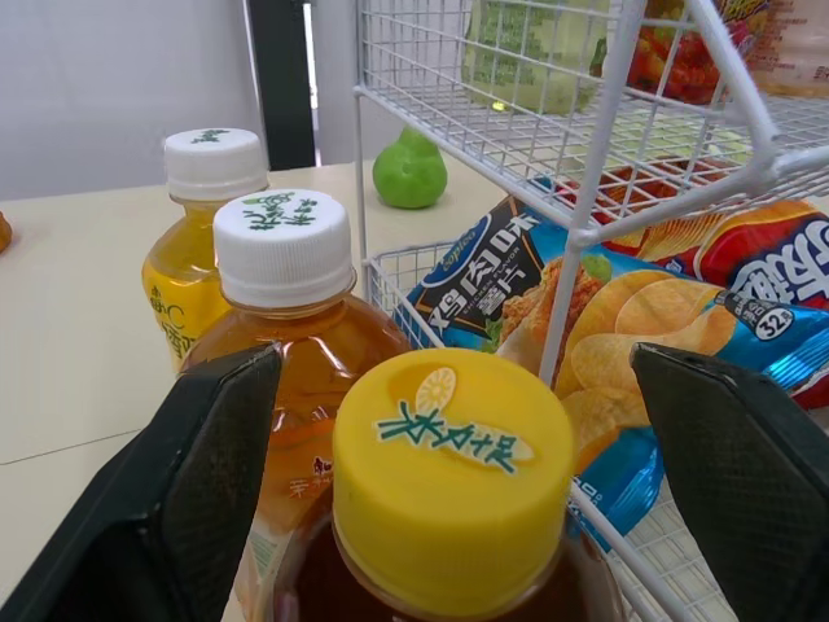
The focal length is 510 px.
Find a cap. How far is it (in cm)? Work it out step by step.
Location: (456, 446)
Edge pixels: (334, 482), (569, 482)
Size in the image = 569 - 334 = 235 px
Actual size: about 3.1 cm
Distance from the camera = focal length * actual size / size in the image = 510 * 3.1 / 235 = 6.7 cm
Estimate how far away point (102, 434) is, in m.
0.267
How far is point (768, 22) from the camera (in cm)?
22.4
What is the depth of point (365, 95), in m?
0.239
